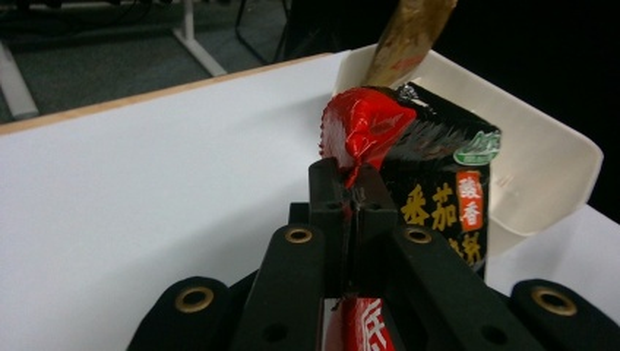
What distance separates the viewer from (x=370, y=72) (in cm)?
30.6

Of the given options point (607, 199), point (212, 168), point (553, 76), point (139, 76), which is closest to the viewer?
point (212, 168)

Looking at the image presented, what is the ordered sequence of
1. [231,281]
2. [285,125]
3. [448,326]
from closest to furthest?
[448,326]
[231,281]
[285,125]

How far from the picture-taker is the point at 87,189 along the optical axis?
9.95 inches

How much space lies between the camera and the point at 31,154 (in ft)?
0.864

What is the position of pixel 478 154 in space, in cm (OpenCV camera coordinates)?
(8.9, -1.1, 16.6)

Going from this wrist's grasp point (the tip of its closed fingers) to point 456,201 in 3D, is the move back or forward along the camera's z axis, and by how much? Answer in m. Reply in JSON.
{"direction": "forward", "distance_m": 0.052}

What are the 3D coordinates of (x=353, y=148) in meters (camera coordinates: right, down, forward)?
(0.013, -0.008, 0.098)

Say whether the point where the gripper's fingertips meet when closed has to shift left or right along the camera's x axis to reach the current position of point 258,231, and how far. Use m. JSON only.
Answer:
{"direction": "left", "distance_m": 0.052}

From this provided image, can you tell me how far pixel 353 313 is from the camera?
0.288 feet

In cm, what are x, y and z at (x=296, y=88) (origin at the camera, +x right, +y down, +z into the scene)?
(-1.9, -11.7, 42.4)

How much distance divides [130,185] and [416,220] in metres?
0.230

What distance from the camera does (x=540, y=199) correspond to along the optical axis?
0.315 m

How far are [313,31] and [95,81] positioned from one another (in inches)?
37.32

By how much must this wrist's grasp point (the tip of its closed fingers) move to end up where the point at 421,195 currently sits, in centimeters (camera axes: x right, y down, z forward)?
(4.7, 0.2, 4.7)

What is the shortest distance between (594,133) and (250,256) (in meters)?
0.625

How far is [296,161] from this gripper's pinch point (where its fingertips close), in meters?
0.216

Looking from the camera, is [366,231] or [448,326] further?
[366,231]

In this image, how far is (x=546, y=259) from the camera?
0.311 m

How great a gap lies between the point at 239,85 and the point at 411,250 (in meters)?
0.374

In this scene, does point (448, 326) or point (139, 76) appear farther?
point (139, 76)

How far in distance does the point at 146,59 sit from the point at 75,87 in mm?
357

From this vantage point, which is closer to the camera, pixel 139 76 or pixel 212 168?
pixel 212 168

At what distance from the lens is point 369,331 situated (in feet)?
0.291

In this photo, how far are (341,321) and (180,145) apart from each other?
0.874 ft

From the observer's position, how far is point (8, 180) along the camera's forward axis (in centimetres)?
24.3

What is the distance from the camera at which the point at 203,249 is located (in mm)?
240
